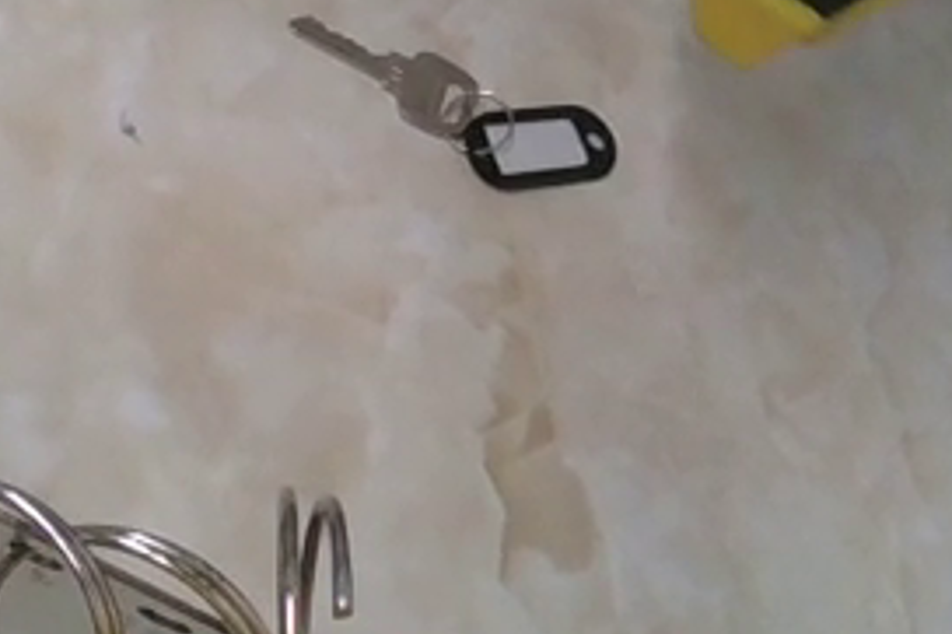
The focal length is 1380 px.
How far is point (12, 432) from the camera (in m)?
0.280
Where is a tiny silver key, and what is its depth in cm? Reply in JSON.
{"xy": [425, 85], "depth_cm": 36.2}
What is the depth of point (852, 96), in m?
0.422
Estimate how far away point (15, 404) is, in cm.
28.3
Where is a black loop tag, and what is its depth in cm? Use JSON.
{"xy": [519, 148], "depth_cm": 36.2}
